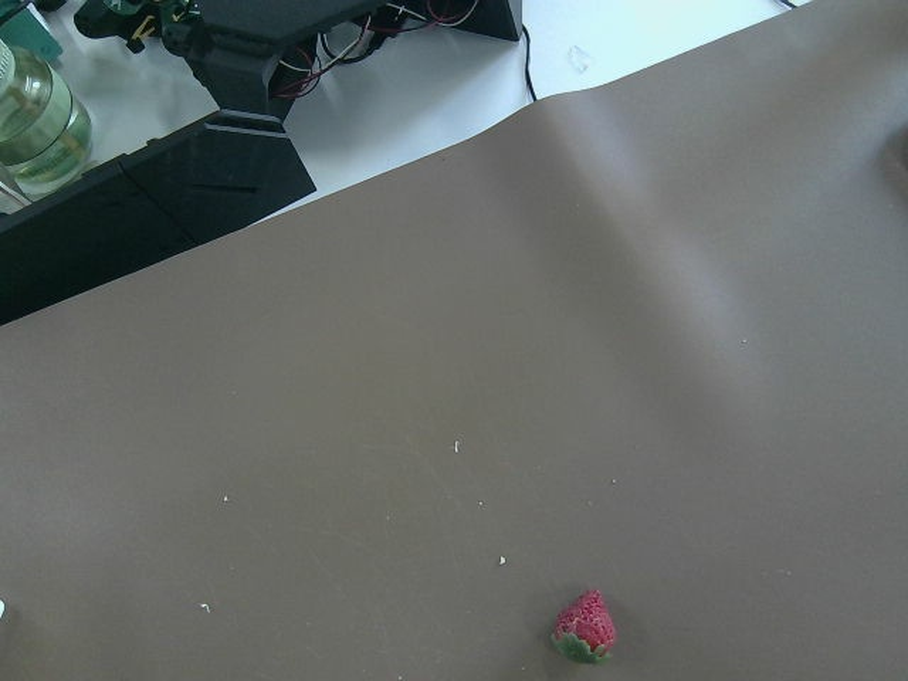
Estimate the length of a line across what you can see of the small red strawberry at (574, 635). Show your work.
Real size ≈ 3.4 cm
Edges: (554, 646), (611, 617)
Size in the image = sqrt((611 - 554)^2 + (646 - 617)^2) = 64 px
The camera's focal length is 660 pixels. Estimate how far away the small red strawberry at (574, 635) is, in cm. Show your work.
Distance = focal length * real size / size in the image = 660 * 3.4 / 64 = 35.1 cm
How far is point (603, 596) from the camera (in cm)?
37.2
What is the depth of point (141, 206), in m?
0.47
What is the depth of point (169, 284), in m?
0.46
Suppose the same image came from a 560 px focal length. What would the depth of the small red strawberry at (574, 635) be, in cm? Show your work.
Distance = focal length * real size / size in the image = 560 * 3.4 / 64 = 29.8 cm
